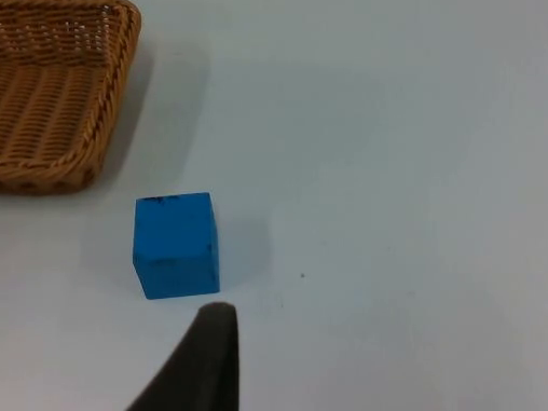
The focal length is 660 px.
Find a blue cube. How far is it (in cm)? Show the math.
Position in the image: (175, 232)
Edges: (170, 196), (179, 295)
Apparent span = √((179 - 170)² + (295 - 196)²) = 99 px
Physical span ≈ 6.5 cm
Depth = focal length · physical span / apparent span = 660 · 6.5 / 99 = 43.3 cm
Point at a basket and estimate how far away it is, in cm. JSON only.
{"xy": [24, 71], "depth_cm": 58.1}
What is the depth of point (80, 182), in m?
0.47
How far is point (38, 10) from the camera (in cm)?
56.1
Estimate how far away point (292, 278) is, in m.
0.44
